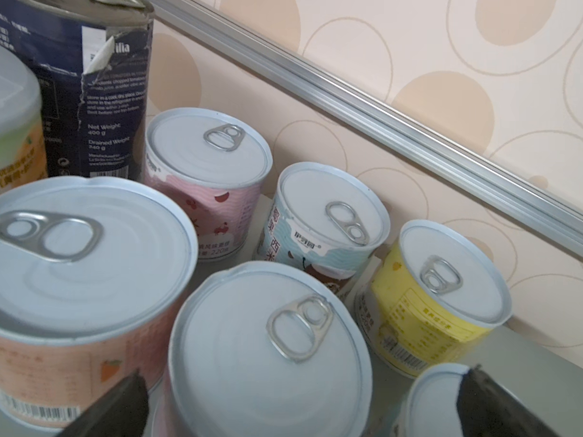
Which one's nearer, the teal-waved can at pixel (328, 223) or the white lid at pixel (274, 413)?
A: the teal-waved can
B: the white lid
B
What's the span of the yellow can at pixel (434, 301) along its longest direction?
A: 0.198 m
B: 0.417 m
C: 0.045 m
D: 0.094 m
D
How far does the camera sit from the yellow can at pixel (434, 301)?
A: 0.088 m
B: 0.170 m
B
